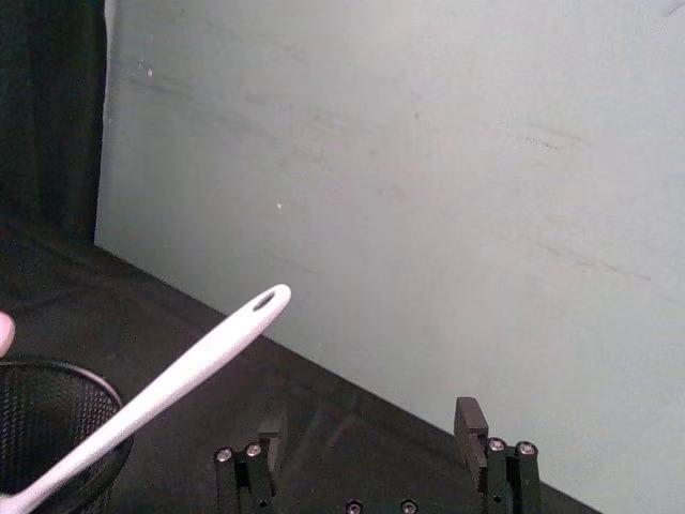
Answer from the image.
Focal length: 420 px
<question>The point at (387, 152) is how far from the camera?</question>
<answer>25.5 in</answer>
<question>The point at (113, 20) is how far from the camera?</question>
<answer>30.4 in</answer>
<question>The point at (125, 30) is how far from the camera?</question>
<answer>30.4 in</answer>
